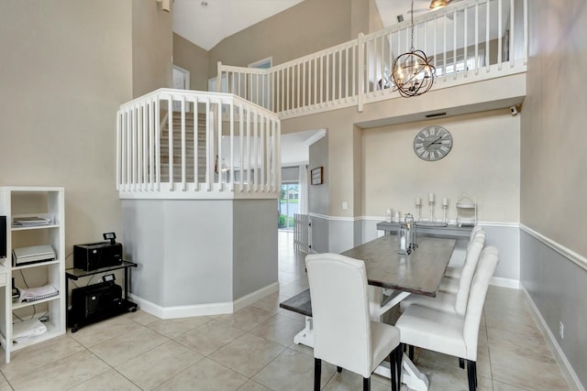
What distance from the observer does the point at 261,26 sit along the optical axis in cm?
684

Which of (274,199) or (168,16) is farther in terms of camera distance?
(168,16)

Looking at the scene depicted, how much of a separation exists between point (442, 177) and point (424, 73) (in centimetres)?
183

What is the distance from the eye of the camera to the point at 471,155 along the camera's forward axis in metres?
4.09

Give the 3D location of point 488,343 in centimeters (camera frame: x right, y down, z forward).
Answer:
(170, 129, 240)

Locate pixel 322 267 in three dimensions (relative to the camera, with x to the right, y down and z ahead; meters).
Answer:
(0.15, 0.39, 1.47)

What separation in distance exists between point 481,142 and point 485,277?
3196 millimetres

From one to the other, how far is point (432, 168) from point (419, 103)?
1074 millimetres

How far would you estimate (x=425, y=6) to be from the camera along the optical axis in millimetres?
5410

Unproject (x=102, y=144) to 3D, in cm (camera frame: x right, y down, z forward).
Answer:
(-231, -62, 332)

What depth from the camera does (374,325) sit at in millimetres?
1708

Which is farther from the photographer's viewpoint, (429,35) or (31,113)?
(429,35)

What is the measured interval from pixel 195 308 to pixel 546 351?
10.4 ft

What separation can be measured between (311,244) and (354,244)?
5.06 feet

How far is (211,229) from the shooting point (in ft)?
9.68

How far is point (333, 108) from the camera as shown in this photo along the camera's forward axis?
15.6 ft

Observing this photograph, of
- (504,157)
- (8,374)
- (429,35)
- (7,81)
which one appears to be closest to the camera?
(8,374)

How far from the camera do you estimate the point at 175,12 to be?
255 inches

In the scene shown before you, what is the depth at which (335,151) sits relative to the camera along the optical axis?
188 inches

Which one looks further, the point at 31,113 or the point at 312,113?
the point at 312,113

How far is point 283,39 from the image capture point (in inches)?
254

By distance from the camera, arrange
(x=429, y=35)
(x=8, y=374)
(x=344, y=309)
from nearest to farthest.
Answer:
(x=344, y=309) → (x=8, y=374) → (x=429, y=35)

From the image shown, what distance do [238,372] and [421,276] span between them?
4.82 feet
